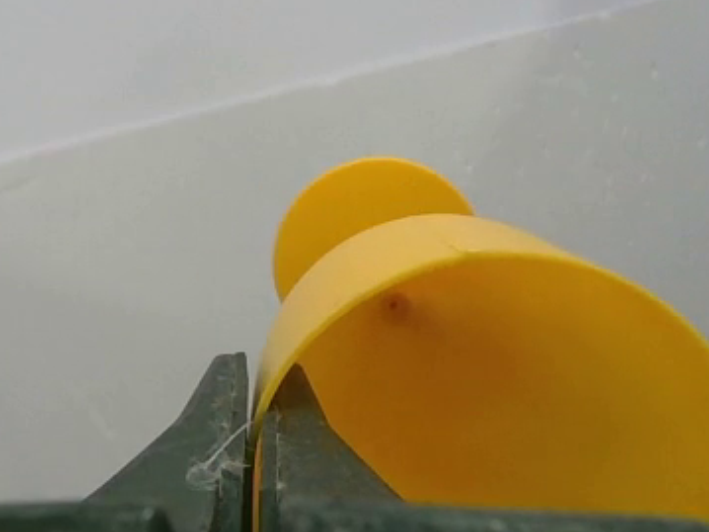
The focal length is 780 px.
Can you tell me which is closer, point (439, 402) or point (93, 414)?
point (439, 402)

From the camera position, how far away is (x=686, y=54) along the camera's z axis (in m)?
0.595

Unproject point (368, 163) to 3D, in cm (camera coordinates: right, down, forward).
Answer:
(0.4, -3.4, 26.3)

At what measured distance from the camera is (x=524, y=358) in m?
0.163

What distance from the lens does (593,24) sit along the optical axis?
1.841 ft

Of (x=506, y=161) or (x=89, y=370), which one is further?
(x=506, y=161)

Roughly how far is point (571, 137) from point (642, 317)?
0.449 meters

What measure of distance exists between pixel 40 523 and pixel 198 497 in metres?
0.050

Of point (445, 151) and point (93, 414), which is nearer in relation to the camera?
point (93, 414)

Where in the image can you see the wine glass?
(500, 384)

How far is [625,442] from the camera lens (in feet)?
0.464

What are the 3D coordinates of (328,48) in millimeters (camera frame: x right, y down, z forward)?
(-17, -134, 483)

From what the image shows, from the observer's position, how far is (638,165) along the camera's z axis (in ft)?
1.911

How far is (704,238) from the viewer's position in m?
0.612

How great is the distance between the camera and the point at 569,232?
56.1cm

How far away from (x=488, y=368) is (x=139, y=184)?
314mm

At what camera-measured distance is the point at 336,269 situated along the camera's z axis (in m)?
0.139

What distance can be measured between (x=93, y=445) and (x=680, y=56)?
49.0 cm
